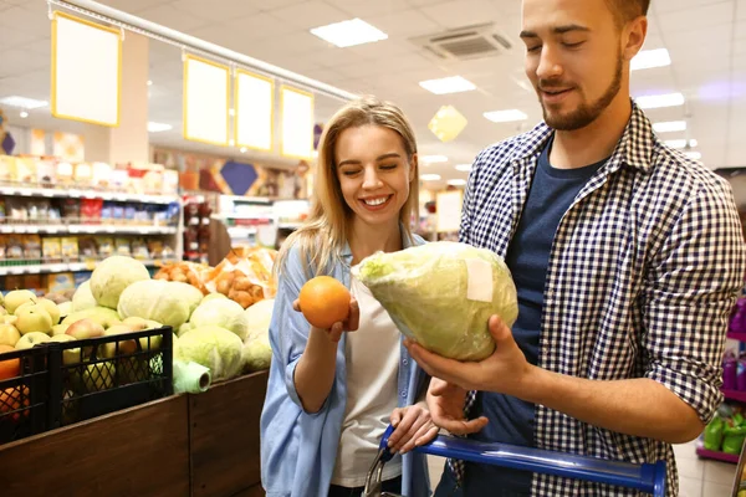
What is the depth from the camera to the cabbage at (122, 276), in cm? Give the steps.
Opposite edges: (97, 304), (142, 263)
Actual span parallel to the image plane ≈ 29.2 cm
Span in the image = √((142 − 97)² + (304 − 263)²) = 61 px
Focal length ≈ 580 px
Distance from the camera = focal length × actual span / span in the image = 580 × 29.2 / 61 = 277.6 cm
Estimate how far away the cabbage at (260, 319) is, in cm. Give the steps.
Opposite edges: (273, 299), (245, 340)
Actual span parallel to the image plane ≈ 25.8 cm
Span in the image = √((273 − 245)² + (340 − 299)²) = 50 px
Distance from the camera = focal length × actual span / span in the image = 580 × 25.8 / 50 = 299.3 cm
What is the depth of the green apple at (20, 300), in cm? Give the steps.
Opposite edges: (5, 309), (34, 293)
Actual span parallel to the image plane ≈ 14.5 cm
Span in the image = √((34 − 5)² + (309 − 293)²) = 33 px
Distance from the camera = focal length × actual span / span in the image = 580 × 14.5 / 33 = 254.8 cm
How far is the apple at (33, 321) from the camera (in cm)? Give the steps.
Opposite edges: (14, 321), (52, 321)
Actual span parallel to the image plane ≈ 14.0 cm
Span in the image = 52 − 14 = 38 px
Distance from the camera = focal length × actual span / span in the image = 580 × 14.0 / 38 = 213.7 cm
